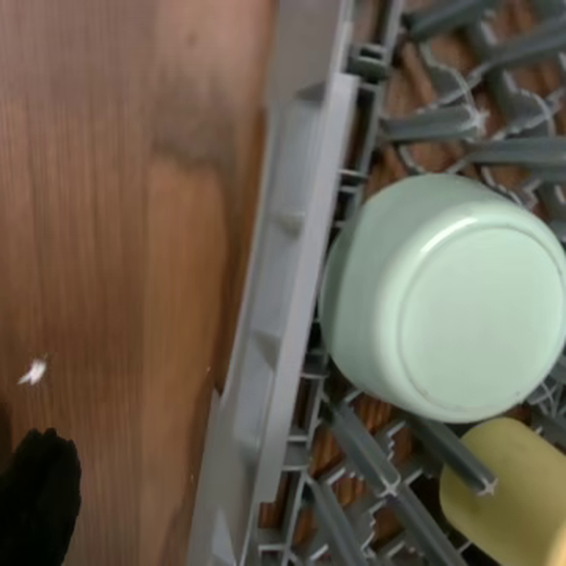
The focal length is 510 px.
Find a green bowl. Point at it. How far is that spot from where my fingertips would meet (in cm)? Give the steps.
Where the fingertips would meet: pixel (326, 464), depth ≈ 9.5 cm
Green bowl: pixel (458, 299), depth ≈ 20.6 cm
Ahead = object depth − fingertip depth = 20.6 − 9.5 = 11.1 cm
Right of the fingertips ≈ 5.2 cm
Down from the fingertips ≈ -2.7 cm
Straight-line distance = √(ahead² + right² + down²) = √(11.1² + 5.2² + (-2.7)²) = 12.6 cm
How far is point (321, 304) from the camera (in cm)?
23.4
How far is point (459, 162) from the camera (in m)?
0.285
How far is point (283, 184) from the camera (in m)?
0.205
